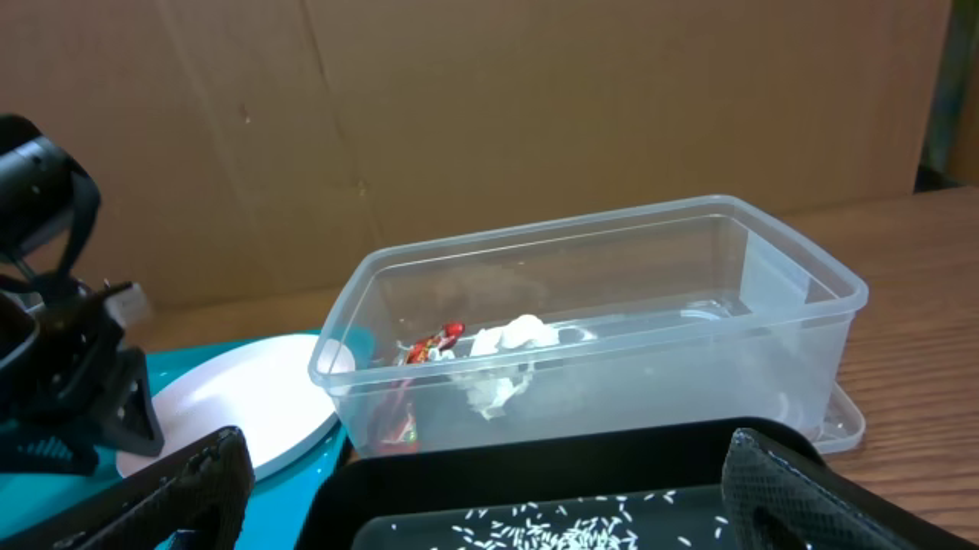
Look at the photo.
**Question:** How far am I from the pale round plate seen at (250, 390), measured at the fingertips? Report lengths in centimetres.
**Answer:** 42 cm.

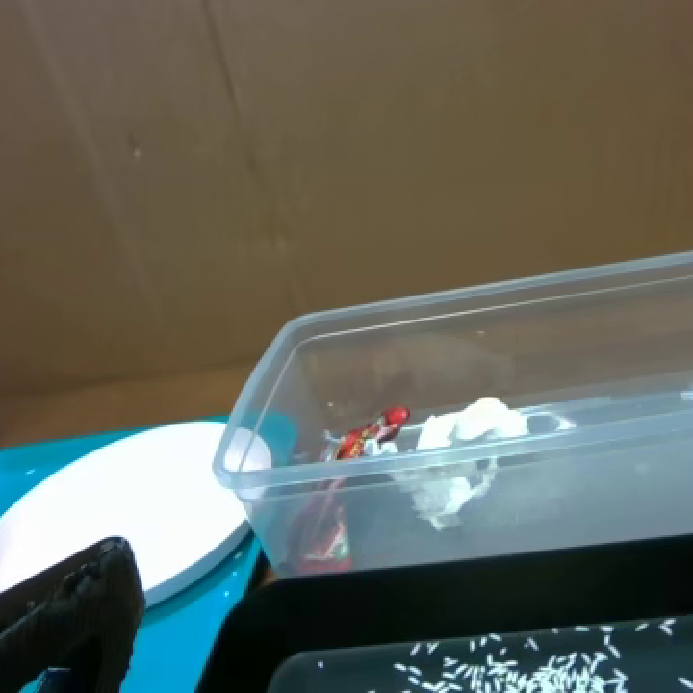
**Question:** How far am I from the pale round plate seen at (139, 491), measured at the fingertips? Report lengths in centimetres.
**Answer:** 42 cm.

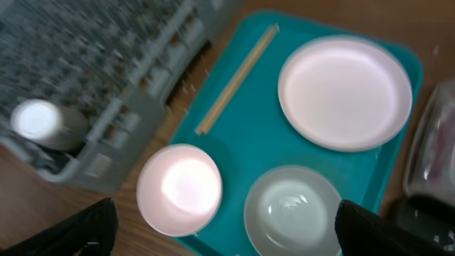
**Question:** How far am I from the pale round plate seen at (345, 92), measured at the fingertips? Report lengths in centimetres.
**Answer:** 33 cm.

